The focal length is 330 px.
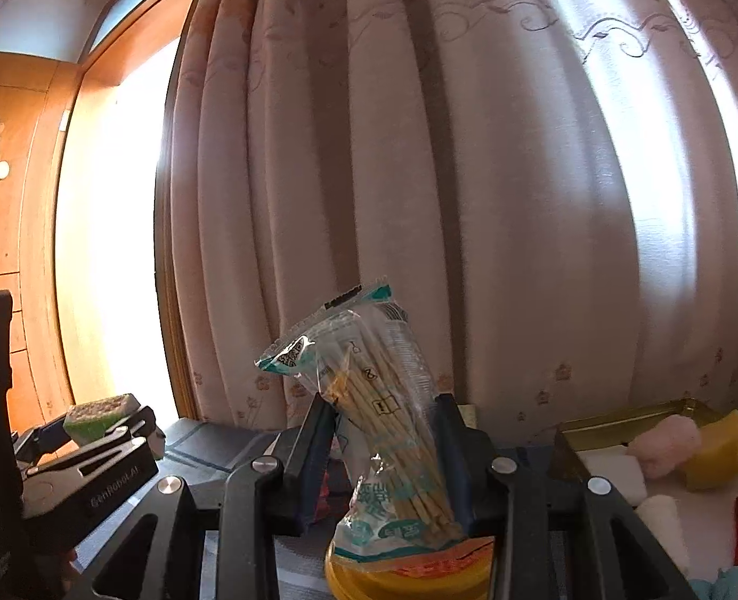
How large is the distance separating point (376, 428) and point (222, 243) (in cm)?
31.8

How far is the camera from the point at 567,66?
22.6 cm

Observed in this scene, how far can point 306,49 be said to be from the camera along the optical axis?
1.001 ft

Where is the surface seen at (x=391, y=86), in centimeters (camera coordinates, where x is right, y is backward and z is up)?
(2.1, -28.0, 21.7)

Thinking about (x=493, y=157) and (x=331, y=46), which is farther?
(x=331, y=46)

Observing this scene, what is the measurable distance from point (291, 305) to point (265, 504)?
269mm

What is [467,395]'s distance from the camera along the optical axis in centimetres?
33.0

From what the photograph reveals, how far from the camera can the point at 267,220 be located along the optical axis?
35.4 cm

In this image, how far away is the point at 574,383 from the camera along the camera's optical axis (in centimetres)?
28.7

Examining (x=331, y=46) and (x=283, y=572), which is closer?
(x=283, y=572)

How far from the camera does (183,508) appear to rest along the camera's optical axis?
57 mm

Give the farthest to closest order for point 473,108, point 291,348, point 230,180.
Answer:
point 230,180 > point 473,108 > point 291,348

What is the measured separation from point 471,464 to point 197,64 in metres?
0.523

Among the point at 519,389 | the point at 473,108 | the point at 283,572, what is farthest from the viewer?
the point at 519,389

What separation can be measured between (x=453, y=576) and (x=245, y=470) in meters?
0.122

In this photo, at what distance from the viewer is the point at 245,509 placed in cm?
5.7

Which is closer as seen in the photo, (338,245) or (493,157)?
(493,157)

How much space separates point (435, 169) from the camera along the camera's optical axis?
29.1cm

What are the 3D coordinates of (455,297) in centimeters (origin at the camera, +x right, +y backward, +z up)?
(8.5, -31.5, 0.3)

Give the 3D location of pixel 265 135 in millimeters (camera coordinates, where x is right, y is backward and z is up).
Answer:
(-107, -296, 171)

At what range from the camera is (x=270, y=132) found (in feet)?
0.966

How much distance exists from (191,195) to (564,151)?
41.1 centimetres

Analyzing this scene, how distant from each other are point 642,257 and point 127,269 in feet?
3.635
